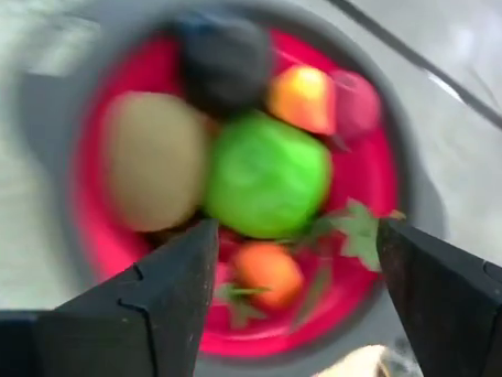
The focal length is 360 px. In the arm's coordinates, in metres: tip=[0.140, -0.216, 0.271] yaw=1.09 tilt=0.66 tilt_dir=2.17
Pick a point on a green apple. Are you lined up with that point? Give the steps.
Green apple: pixel (265, 174)
Where the gripper would land, going straight down: (229, 245)
Offset right in the picture ≈ 0.011 m
Offset up in the picture ≈ 0.035 m
Picture right, in the arm's axes = (cos(yaw), sin(yaw)) = (cos(1.09), sin(1.09)) = (0.462, 0.887)
Picture up, in the arm's axes = (-sin(yaw), cos(yaw)) = (-0.887, 0.462)
Move = offset right × picture right + offset up × picture up = 0.011 × (0.462, 0.887) + 0.035 × (-0.887, 0.462) = (-0.026, 0.026) m
New position = tip + move = (0.140, -0.216) + (-0.026, 0.026) = (0.114, -0.190) m
Length of the move = √((-0.026)² + 0.026²) = 0.037 m
Lined up (within 0.02 m)? 0.037 ≥ 0.02, so no
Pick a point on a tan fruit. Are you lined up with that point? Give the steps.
Tan fruit: pixel (156, 160)
Where the gripper would land, going straight down: (229, 245)
Offset right in the picture ≈ -0.043 m
Offset up in the picture ≈ 0.037 m
Picture right, in the arm's axes = (cos(yaw), sin(yaw)) = (cos(1.09), sin(1.09)) = (0.462, 0.887)
Picture up, in the arm's axes = (-sin(yaw), cos(yaw)) = (-0.887, 0.462)
Move = offset right × picture right + offset up × picture up = -0.043 × (0.462, 0.887) + 0.037 × (-0.887, 0.462) = (-0.053, -0.021) m
New position = tip + move = (0.140, -0.216) + (-0.053, -0.021) = (0.087, -0.237) m
Length of the move = √((-0.053)² + (-0.021)²) = 0.057 m
Lined up (within 0.02 m)? 0.057 ≥ 0.02, so no
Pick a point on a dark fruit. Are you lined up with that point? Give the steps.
Dark fruit: pixel (221, 57)
Where the gripper would land, going straight down: (229, 245)
Offset right in the picture ≈ -0.018 m
Offset up in the picture ≈ 0.084 m
Picture right, in the arm's axes = (cos(yaw), sin(yaw)) = (cos(1.09), sin(1.09)) = (0.462, 0.887)
Picture up, in the arm's axes = (-sin(yaw), cos(yaw)) = (-0.887, 0.462)
Move = offset right × picture right + offset up × picture up = -0.018 × (0.462, 0.887) + 0.084 × (-0.887, 0.462) = (-0.083, 0.023) m
New position = tip + move = (0.140, -0.216) + (-0.083, 0.023) = (0.057, -0.193) m
Length of the move = √((-0.083)² + 0.023²) = 0.086 m
Lined up (within 0.02 m)? 0.086 ≥ 0.02, so no
